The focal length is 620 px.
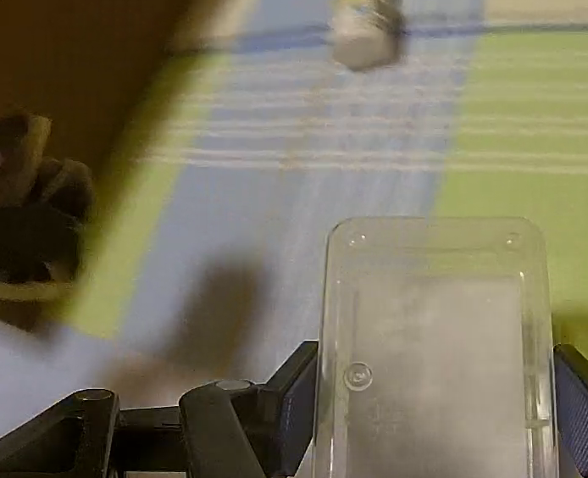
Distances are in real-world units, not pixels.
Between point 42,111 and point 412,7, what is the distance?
0.200 m

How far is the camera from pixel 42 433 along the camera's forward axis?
0.084m

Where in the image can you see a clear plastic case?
(434, 366)

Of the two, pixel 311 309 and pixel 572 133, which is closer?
pixel 572 133

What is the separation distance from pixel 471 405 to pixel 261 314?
15.3 cm

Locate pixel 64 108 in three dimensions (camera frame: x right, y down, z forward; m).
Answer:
(-0.128, -0.068, 0.326)

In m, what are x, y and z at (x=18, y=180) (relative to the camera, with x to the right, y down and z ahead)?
(-0.091, -0.017, 0.191)

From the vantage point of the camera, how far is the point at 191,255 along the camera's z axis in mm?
295

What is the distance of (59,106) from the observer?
323 millimetres

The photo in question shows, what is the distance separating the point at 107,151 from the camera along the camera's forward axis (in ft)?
1.173

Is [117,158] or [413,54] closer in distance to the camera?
[413,54]

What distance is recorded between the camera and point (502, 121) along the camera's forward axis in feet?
0.797

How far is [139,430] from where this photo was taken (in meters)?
0.092

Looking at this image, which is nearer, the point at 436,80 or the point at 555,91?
the point at 555,91

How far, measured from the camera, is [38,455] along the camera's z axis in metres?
0.080

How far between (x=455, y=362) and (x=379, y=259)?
2.8 centimetres

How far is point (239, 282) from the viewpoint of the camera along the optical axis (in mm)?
275

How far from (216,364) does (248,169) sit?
9.4cm
